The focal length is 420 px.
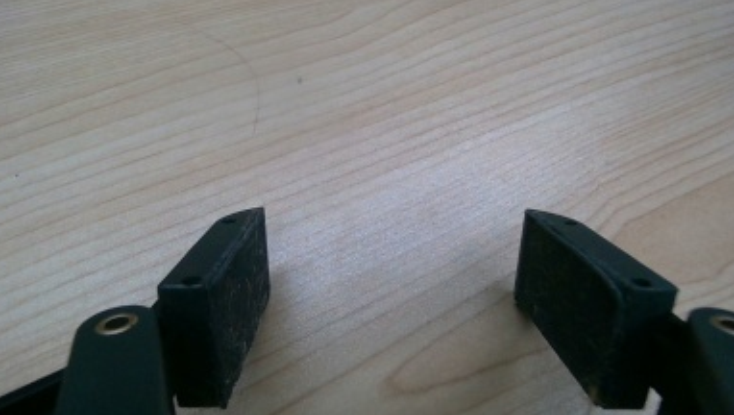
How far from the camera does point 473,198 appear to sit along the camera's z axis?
0.149 m

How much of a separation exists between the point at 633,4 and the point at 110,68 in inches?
9.59

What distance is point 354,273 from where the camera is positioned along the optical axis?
0.133m

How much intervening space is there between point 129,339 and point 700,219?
180 millimetres

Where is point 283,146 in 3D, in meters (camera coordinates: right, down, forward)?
(-0.031, -0.022, 0.154)

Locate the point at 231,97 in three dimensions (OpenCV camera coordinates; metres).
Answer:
(-0.054, -0.044, 0.164)

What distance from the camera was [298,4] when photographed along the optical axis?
196 millimetres

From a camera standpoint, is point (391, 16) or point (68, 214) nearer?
point (68, 214)

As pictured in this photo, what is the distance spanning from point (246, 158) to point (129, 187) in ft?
0.132

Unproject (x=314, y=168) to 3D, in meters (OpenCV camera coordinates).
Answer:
(-0.019, -0.014, 0.151)

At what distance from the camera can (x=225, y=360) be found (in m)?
0.071

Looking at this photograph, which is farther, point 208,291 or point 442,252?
point 442,252

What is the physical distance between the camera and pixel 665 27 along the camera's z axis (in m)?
0.204

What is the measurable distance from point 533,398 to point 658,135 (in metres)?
0.120

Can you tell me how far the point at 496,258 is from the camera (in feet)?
0.455

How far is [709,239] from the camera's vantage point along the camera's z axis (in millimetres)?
148

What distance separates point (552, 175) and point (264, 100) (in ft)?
0.373

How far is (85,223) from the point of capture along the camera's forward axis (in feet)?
0.423

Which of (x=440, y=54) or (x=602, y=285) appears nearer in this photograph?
(x=602, y=285)

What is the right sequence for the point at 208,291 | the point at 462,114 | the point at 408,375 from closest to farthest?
the point at 208,291 < the point at 408,375 < the point at 462,114

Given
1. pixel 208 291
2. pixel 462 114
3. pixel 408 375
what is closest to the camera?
pixel 208 291

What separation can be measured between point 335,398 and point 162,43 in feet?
0.525

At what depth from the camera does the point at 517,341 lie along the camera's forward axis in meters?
0.125
